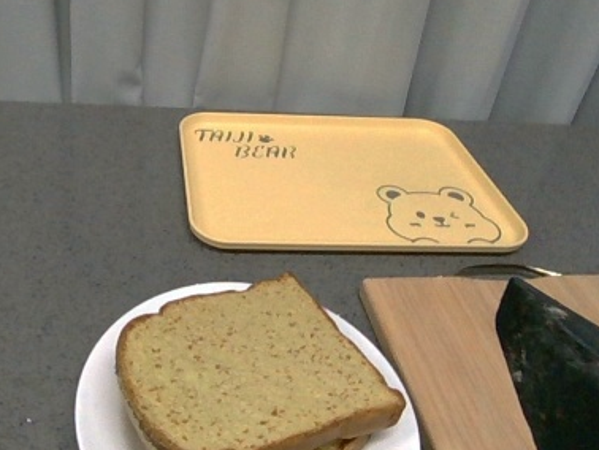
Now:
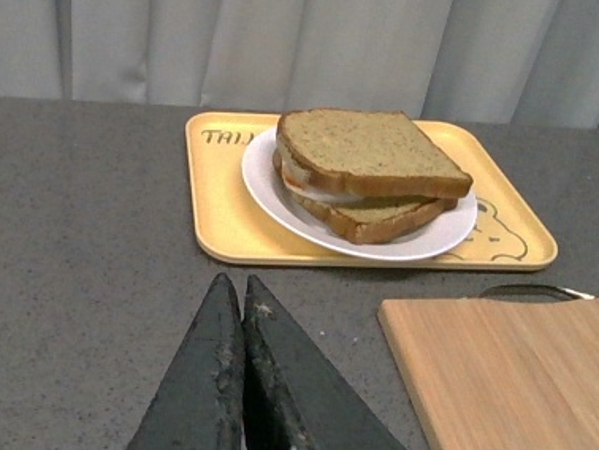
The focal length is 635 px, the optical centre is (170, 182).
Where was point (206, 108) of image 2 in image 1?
[199, 109]
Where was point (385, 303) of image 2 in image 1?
[366, 282]
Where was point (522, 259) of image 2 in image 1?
[495, 242]
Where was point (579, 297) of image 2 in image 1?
[547, 274]
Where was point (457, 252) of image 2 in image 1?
[434, 237]
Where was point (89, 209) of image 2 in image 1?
[89, 202]
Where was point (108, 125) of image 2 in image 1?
[106, 126]
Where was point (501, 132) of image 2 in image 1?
[479, 128]
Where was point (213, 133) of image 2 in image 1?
[205, 132]
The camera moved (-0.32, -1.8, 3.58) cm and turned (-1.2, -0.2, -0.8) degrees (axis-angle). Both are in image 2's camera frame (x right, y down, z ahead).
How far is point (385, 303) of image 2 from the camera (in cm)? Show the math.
In image 1: (366, 282)
Lens distortion: small
Corrected for the turn = (366, 282) rotated by (1.2, 0.2, 0.8) degrees = (366, 271)
Parallax in y = 271 - 303 = -32 px
Pixels from centre = 271 - 182 = 89 px
Depth = (focal length * move down - pixels from centre * move ahead) / parallax = (635 * (-1.8) - 89 * 3.58) / (-32) = (-1143 - 318.62) / (-32) = -1461.62 / (-32) = 45.7 cm
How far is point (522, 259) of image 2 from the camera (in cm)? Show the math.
In image 1: (495, 242)
Lens distortion: small
Corrected for the turn = (495, 242) rotated by (1.2, 0.2, 0.8) degrees = (496, 233)
Parallax in x = 496 - 522 = -26 px
Pixels from centre = 496 - 170 = 326 px
Depth = (focal length * move right - pixels from centre * move ahead) / parallax = (635 * (-0.32) - 326 * 3.58) / (-26) = (-203.2 - 1167.08) / (-26) = -1370.28 / (-26) = 52.7 cm
